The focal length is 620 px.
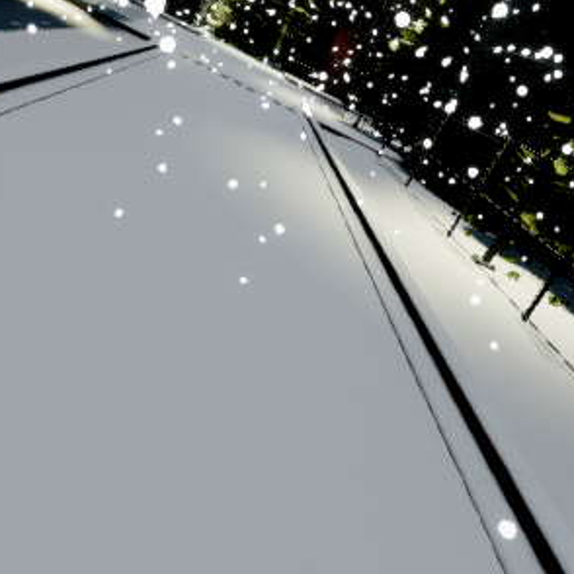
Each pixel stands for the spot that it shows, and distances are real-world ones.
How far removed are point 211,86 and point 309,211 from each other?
41.4ft

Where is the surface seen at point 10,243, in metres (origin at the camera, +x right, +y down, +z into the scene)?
(-2.72, -0.45, 5.97)

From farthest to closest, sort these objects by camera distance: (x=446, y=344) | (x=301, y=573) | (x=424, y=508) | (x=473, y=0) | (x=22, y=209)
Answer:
(x=473, y=0)
(x=446, y=344)
(x=22, y=209)
(x=424, y=508)
(x=301, y=573)

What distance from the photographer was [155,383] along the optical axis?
518cm

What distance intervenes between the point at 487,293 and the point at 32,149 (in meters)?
9.71

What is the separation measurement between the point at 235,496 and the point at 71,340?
184 cm

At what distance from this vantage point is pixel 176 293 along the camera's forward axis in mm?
6799

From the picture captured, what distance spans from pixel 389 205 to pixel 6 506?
1712cm

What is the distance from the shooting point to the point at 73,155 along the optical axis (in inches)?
358

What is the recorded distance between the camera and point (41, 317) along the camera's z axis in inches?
205

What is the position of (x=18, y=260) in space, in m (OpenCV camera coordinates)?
(-2.55, -0.27, 5.78)

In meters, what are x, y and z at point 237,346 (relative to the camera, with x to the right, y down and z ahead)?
(-0.52, 0.58, 6.46)

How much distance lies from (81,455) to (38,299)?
5.94ft

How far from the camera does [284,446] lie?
17.6ft

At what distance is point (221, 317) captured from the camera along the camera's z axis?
6.85 meters

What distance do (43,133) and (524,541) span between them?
8.19 meters

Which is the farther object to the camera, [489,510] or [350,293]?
[350,293]

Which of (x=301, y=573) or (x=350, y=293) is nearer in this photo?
(x=301, y=573)

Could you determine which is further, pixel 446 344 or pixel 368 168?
pixel 368 168

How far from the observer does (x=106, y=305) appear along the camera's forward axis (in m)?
5.86

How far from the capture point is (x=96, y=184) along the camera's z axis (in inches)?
334

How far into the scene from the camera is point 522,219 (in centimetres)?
1943

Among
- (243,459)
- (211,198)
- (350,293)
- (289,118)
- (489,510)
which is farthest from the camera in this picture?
(289,118)
